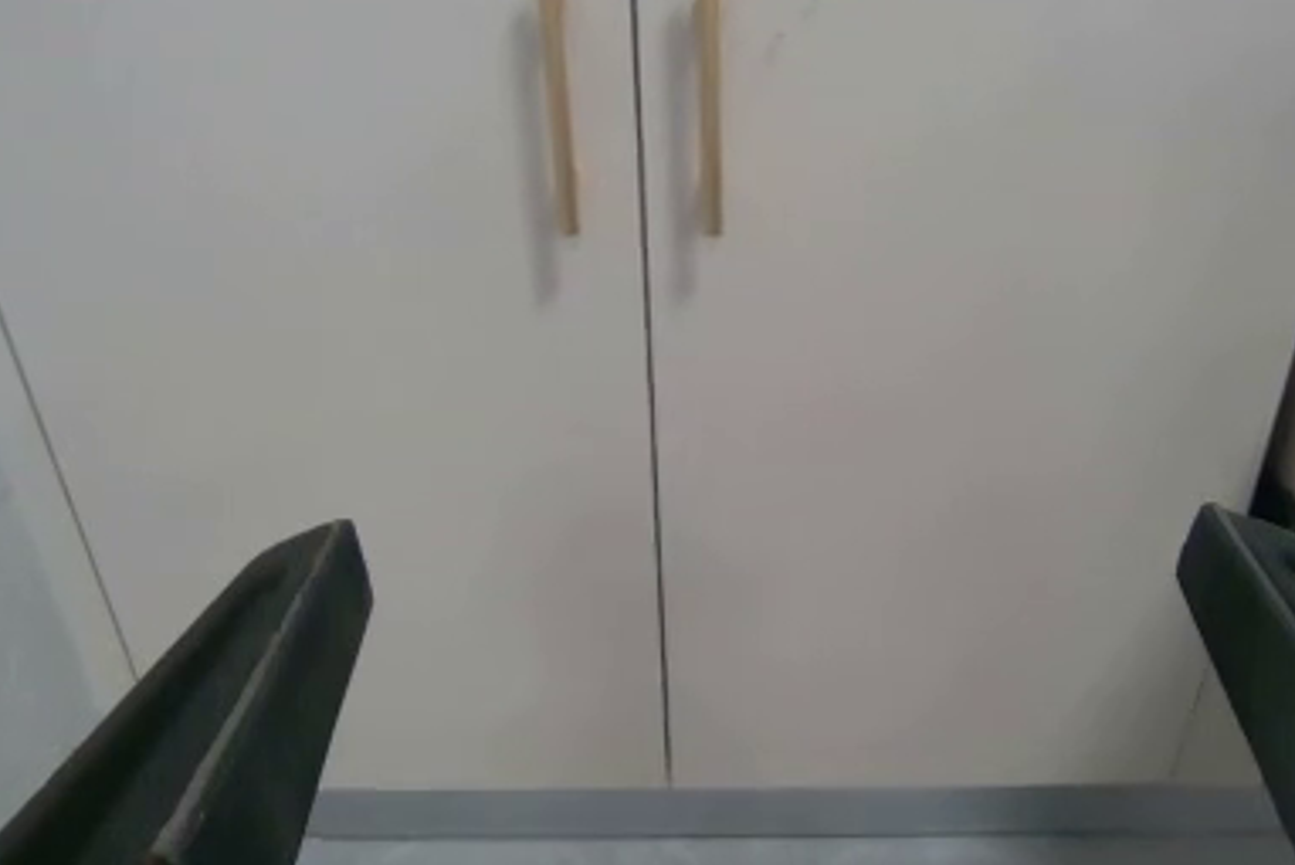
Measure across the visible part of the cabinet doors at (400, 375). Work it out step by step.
Actual size ≈ 38.6 cm
Edge pixels: (31, 391), (648, 365)
Apparent size = √((648 − 31)² + (391 − 365)²) = 618 px
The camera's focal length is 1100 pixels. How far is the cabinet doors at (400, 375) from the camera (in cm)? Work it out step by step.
Distance = focal length × actual size / apparent size = 1100 × 38.6 / 618 = 68.7 cm
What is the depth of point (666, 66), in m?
0.586
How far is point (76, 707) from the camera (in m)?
0.792
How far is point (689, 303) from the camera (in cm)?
65.9
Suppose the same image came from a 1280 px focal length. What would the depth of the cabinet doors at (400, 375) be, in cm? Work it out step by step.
Distance = focal length × actual size / apparent size = 1280 × 38.6 / 618 = 79.9 cm
